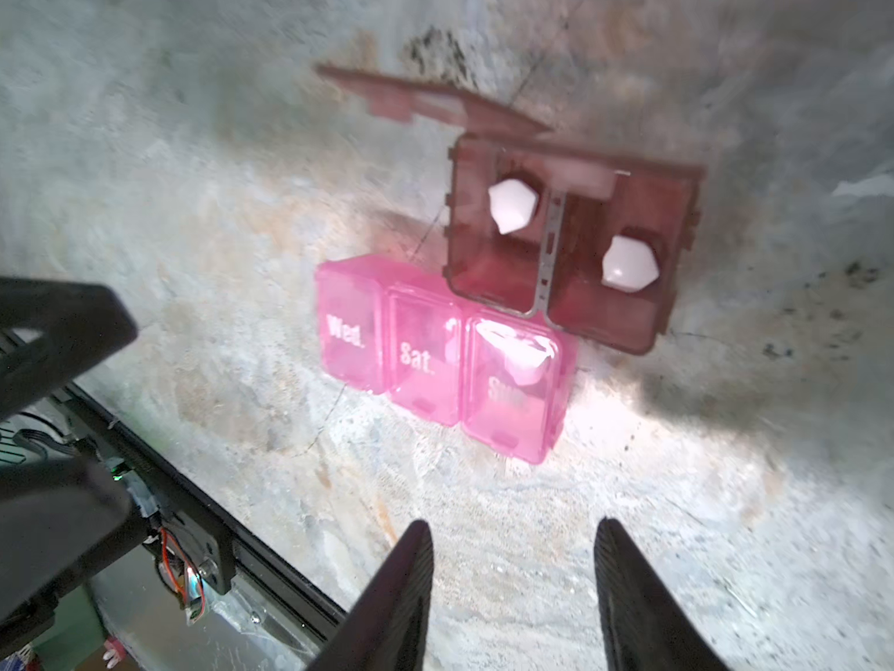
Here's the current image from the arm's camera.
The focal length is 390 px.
(1) To bring the brown pillbox at pixel (565, 246) over to the pink pillbox at pixel (439, 347), does the robot need to move it down or up in the image?
Solution: Down
(2) In the photo, do the fingertips sit to the right or to the left of the pink pillbox at pixel (439, 347)?
Solution: Right
(3) Is the brown pillbox at pixel (565, 246) offset to the left relative to the end effector? Yes or no?
Solution: No
